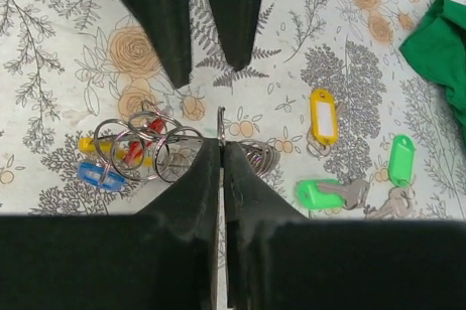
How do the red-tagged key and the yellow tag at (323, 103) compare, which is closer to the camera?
the red-tagged key

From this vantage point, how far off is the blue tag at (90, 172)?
244 millimeters

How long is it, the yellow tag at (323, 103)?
47 millimeters

